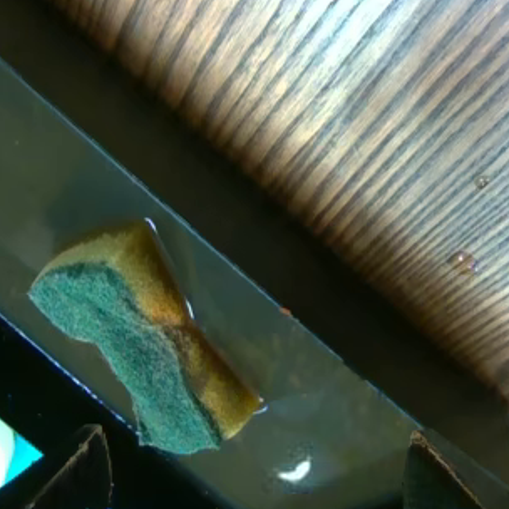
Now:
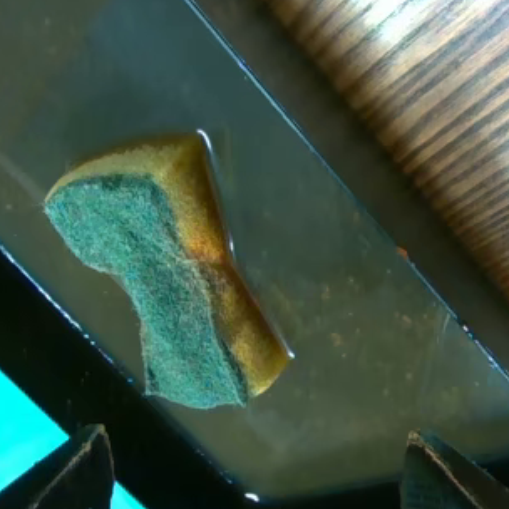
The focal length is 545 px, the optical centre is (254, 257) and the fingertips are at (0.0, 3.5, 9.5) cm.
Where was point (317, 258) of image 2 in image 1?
[260, 313]
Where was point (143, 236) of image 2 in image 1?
[108, 311]
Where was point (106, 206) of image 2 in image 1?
[75, 290]
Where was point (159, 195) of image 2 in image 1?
[115, 276]
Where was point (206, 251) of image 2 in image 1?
[167, 317]
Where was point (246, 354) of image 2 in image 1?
[215, 401]
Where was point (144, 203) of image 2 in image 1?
[103, 285]
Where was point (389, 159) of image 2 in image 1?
[298, 227]
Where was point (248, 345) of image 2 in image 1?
[216, 394]
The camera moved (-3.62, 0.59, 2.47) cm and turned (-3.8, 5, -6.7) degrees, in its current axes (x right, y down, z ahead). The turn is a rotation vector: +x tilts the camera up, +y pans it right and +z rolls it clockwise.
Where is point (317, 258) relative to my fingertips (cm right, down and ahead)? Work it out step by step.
In image 1: (260, 313)
Lens distortion: small
Without the rotation = (260, 313) rotated by (3.8, -5, 6.7) degrees = (208, 274)
Shift in x = 208 − 317 = -109 px
Pixels from centre = 208 − 254 = -46 px
Depth = (focal length × move right − pixels from centre × move ahead) / shift = (545 × (-3.62) − (-46) × 2.47) / (-109) = (-1972.9 − (-113.62)) / (-109) = -1859.28 / (-109) = 17.1 cm
Right of the camera = (x − centre x) × depth / focal length = (317 − 254) × 17.1 / 545 = 2.0 cm
Down from the camera = (y − centre y) × depth / focal length = (258 − 257) × 17.1 / 545 = 0.0 cm
Offset = (right, down, depth) − fingertips = (2.0, 0.0, 17.1) − (0.0, 3.5, 9.5) = (2.0, -3.5, 7.6) cm
Would closing now pinch that exact spot? no
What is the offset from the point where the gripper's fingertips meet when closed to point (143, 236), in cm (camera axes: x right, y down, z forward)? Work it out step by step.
In image 1: (108, 311)
Lens distortion: small
Without the rotation = (108, 311) rotated by (3.8, -5, 6.7) degrees = (53, 255)
Shift in x = 53 − 143 = -90 px
Pixels from centre = 53 − 254 = -201 px
Depth = (focal length × move right − pixels from centre × move ahead) / shift = (545 × (-3.62) − (-201) × 2.47) / (-90) = (-1972.9 − (-496.47)) / (-90) = -1476.43 / (-90) = 16.4 cm
Right of the camera = (x − centre x) × depth / focal length = (143 − 254) × 16.4 / 545 = -3.3 cm
Down from the camera = (y − centre y) × depth / focal length = (236 − 257) × 16.4 / 545 = -0.6 cm
Offset = (right, down, depth) − fingertips = (-3.3, -0.6, 16.4) − (0.0, 3.5, 9.5) = (-3.3, -4.1, 6.9) cm
Would closing now pinch that exact spot? no
